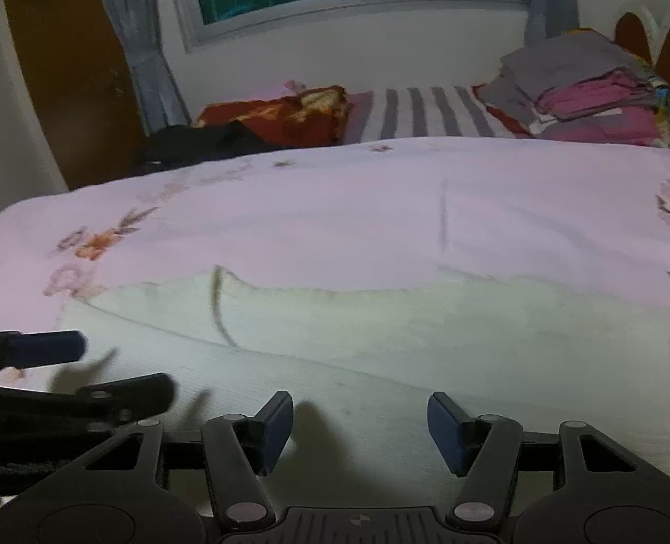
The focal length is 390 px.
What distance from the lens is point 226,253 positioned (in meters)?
0.274

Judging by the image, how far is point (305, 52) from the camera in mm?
1517

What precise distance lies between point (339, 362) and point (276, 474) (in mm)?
63

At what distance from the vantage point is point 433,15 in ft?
4.409

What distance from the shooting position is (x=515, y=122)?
106.0 centimetres

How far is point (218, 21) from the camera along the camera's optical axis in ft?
4.809

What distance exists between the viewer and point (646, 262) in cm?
19.9

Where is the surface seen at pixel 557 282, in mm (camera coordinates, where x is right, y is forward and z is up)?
(129, 199, -4)

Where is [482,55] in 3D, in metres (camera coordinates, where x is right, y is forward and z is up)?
(0.614, 1.405, 0.957)

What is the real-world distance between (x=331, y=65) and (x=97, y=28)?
1217 millimetres

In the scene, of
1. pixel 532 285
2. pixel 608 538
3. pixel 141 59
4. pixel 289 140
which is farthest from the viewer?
pixel 141 59

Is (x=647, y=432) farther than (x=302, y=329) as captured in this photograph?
No

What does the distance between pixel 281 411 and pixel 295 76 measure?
1.745m

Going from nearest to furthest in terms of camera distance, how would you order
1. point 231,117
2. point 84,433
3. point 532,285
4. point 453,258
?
point 84,433
point 532,285
point 453,258
point 231,117

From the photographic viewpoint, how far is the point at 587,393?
14.3cm

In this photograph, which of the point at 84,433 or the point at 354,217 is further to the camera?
the point at 354,217

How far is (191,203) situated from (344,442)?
27.8 centimetres

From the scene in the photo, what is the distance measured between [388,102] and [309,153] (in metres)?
1.156

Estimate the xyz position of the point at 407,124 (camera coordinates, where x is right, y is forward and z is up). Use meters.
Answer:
(0.225, 1.170, 0.477)

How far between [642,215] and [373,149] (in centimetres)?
26.4

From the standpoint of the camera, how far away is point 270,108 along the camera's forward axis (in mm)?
1222

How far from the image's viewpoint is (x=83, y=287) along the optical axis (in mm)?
280

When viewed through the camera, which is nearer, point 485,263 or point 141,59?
point 485,263
